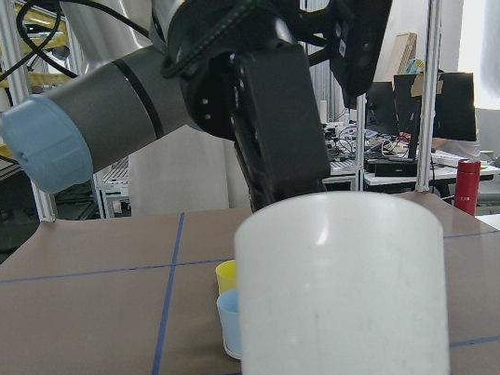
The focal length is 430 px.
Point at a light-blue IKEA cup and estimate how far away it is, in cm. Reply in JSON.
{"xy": [227, 302], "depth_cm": 65.1}
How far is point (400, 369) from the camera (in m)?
0.169
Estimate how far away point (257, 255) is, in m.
0.190
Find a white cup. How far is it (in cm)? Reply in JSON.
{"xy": [343, 316], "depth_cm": 17.0}
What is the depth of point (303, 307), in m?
0.174
